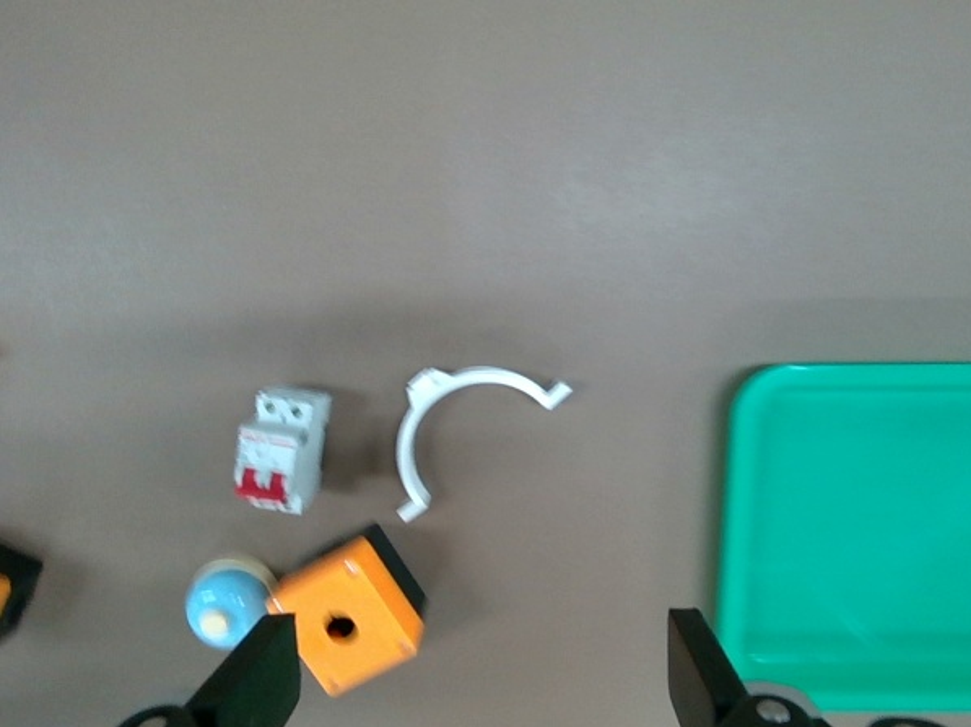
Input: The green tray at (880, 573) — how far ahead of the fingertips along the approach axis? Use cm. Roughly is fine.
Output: About 30 cm along the axis.
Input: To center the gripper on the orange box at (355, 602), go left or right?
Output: Left, that's it.
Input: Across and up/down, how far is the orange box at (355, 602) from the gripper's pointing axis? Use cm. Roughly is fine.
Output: The in-plane displacement from the gripper axis to the orange box at (355, 602) amounts to 10 cm to the left and 11 cm down.
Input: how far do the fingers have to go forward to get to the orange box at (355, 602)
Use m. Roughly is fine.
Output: About 0.24 m along the axis.
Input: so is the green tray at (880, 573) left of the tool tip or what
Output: No.
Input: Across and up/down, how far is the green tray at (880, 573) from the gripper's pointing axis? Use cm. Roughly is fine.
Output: The gripper should go 28 cm to the right and 11 cm down.
